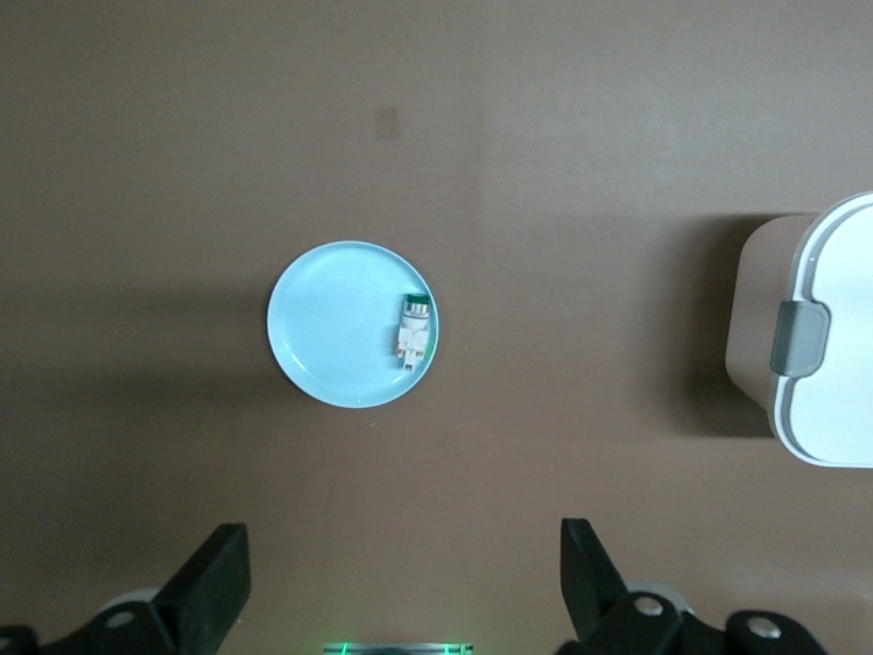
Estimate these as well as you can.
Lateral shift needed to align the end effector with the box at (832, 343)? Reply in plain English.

33.8 cm to the right to line up with the box.

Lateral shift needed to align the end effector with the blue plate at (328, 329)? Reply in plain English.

11.6 cm to the left to line up with the blue plate.

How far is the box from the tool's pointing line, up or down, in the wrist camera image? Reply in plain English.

Shift 3.0 cm up to line up.

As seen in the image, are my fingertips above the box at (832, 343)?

No.

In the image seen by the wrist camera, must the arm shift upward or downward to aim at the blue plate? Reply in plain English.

I'd say up.

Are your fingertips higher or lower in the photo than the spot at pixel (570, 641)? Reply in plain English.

The fingertips are higher in the photo.

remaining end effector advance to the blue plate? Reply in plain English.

I'd say 42.6 cm.

